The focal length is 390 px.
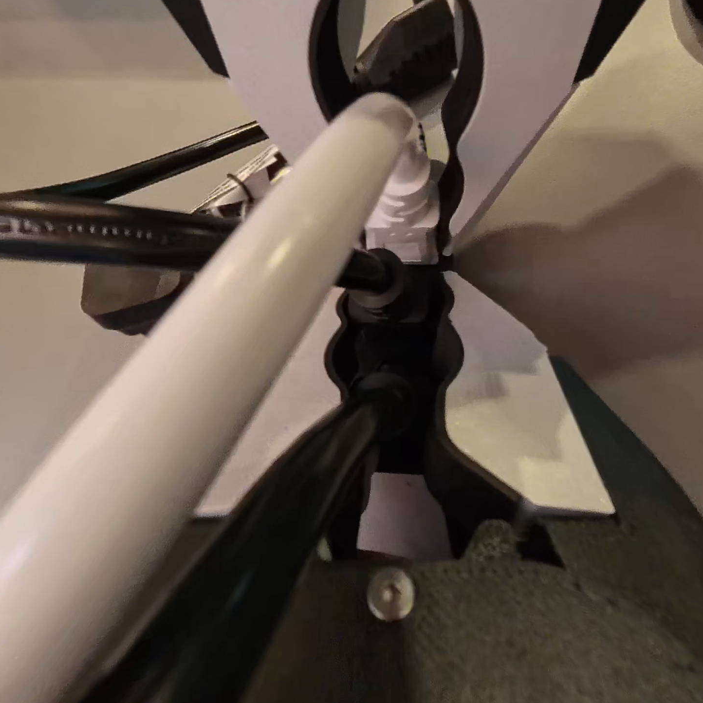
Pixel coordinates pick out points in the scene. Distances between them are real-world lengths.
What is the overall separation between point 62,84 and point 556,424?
0.304 meters

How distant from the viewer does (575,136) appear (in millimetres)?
158

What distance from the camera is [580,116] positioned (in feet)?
0.521

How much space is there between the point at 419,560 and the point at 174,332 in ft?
0.469

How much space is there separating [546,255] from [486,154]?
0.290 feet

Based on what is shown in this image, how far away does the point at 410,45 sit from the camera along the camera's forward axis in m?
0.157

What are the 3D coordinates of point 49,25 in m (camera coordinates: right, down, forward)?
(-0.177, -0.194, 0.240)

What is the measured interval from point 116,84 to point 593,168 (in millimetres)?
253

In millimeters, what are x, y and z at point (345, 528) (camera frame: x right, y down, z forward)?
(-1, 54, 126)

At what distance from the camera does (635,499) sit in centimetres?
6.0

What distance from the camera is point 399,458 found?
0.125 meters

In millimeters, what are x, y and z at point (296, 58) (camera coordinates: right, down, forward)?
(-10, -56, 72)

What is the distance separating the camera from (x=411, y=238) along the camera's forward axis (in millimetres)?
106

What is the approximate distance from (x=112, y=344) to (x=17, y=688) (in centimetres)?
18.3

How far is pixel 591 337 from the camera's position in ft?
0.476

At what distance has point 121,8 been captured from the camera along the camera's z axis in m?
0.231

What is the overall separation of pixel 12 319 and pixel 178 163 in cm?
13.1

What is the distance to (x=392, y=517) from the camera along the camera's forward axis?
154 millimetres
